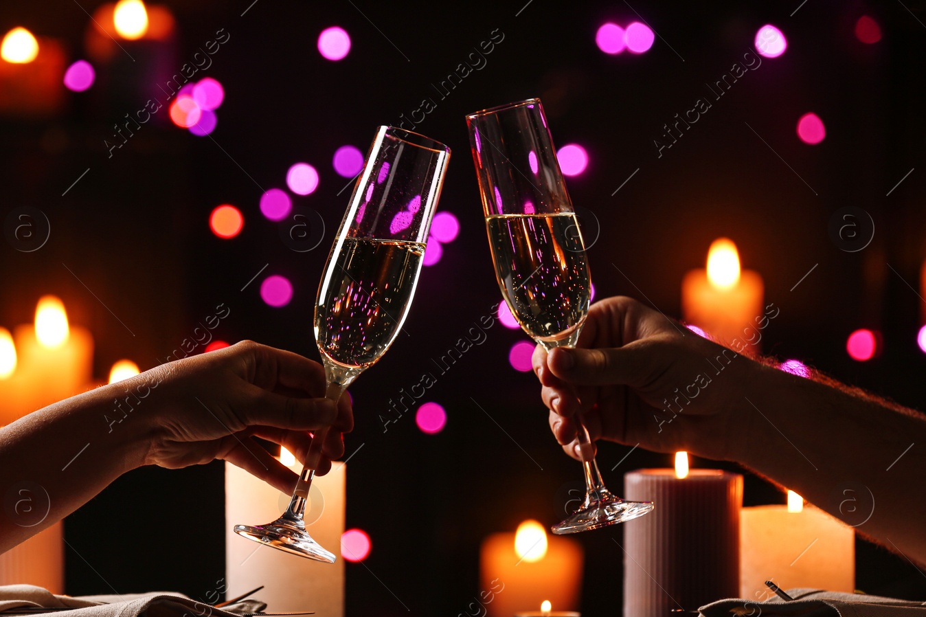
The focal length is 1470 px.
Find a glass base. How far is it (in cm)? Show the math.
Location: (602, 516)
Edges: (550, 529), (651, 503)
Apparent span = √((651 − 550)² + (529 − 503)²) = 104 px
True span ≈ 5.4 cm
Distance = focal length × true span / apparent span = 1470 × 5.4 / 104 = 76.3 cm
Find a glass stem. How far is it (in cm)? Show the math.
Location: (310, 464)
Edges: (292, 521), (336, 383)
Apparent span = √((336 − 292)² + (521 − 383)²) = 145 px
True span ≈ 7.7 cm
Distance = focal length × true span / apparent span = 1470 × 7.7 / 145 = 78.1 cm
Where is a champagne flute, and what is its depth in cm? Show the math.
Location: (365, 290)
Edges: (283, 547), (415, 135)
Apparent span = √((415 − 283)² + (547 − 135)²) = 433 px
True span ≈ 22.2 cm
Distance = focal length × true span / apparent span = 1470 × 22.2 / 433 = 75.4 cm
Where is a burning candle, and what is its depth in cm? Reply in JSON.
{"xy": [680, 547], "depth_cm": 90.2}
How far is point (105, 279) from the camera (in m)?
1.15
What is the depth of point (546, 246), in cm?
75.3
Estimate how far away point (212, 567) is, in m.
1.15
